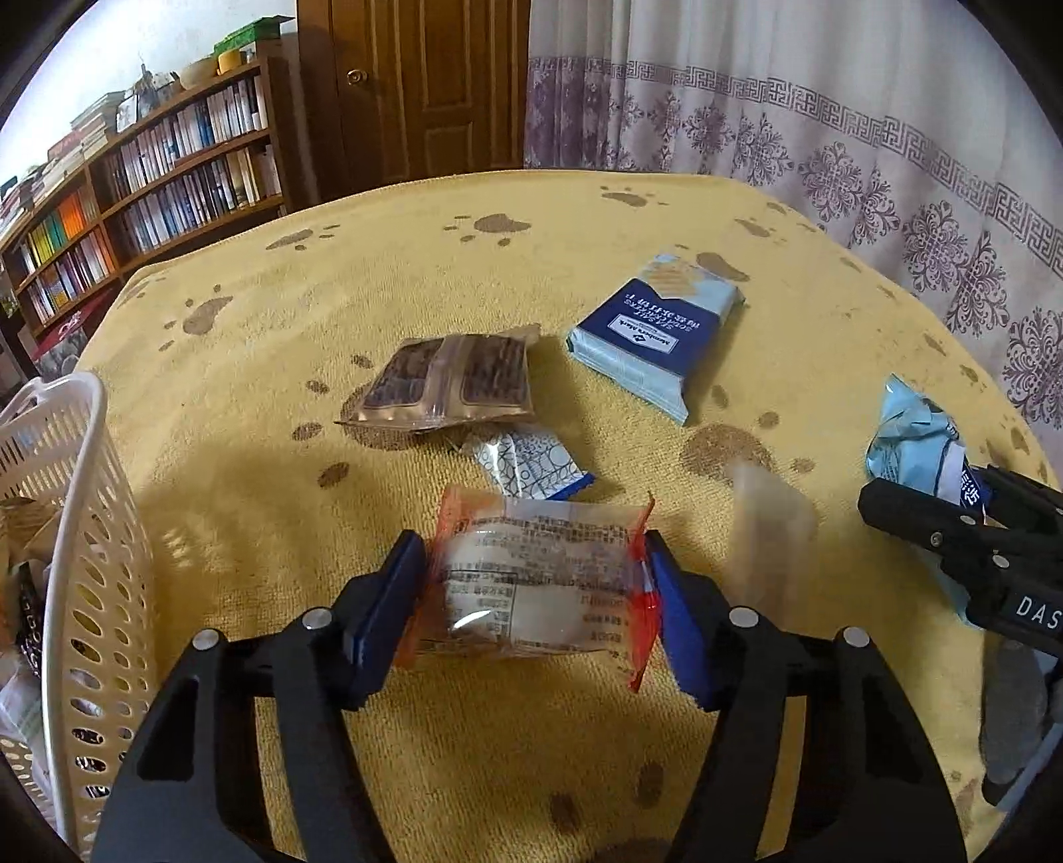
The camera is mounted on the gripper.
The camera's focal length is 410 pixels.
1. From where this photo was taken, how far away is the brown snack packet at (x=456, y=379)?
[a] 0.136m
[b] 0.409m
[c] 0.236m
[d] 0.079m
[a] 0.136m
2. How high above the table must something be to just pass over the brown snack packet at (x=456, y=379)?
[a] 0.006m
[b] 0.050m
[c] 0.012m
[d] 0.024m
[d] 0.024m
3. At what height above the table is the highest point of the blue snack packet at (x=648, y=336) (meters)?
0.016m.
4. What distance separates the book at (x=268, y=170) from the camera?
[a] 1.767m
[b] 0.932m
[b] 0.932m
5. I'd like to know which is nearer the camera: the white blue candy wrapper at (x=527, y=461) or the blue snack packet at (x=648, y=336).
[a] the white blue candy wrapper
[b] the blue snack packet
[a] the white blue candy wrapper
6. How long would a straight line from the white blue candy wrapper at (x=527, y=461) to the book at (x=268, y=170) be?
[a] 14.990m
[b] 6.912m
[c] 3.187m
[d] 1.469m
[d] 1.469m
